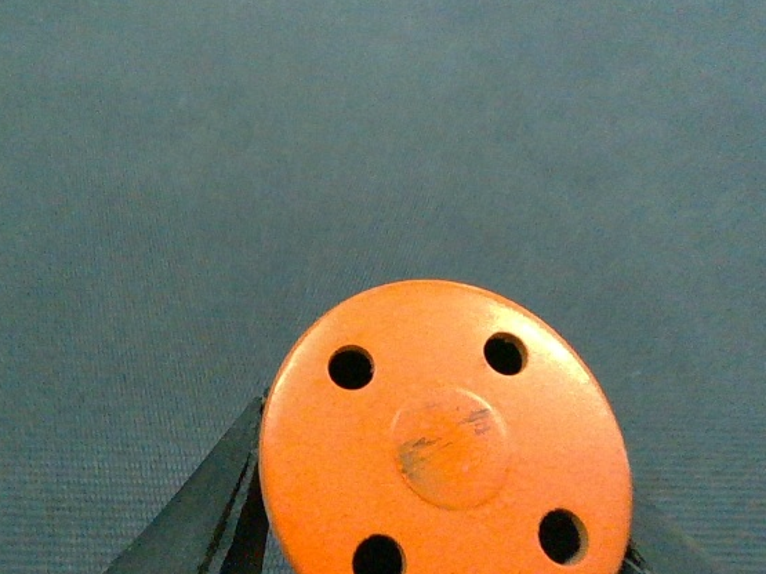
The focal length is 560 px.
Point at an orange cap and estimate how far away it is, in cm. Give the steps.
Pixel: (445, 460)
Edge pixels: (261, 442), (623, 442)
Size in pixels = 623 - 261 = 362 px
Actual size ~ 4.7 cm
Depth = focal length * actual size / size in pixels = 560 * 4.7 / 362 = 7.3 cm
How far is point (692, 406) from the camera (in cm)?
20.1
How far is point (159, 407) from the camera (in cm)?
18.8
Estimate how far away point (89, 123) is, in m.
0.282
